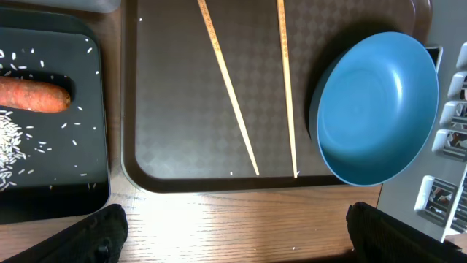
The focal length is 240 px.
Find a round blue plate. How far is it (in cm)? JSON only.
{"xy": [378, 106], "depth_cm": 35.9}
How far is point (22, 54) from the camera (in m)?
0.22
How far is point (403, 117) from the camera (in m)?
0.36
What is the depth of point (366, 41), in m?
0.28
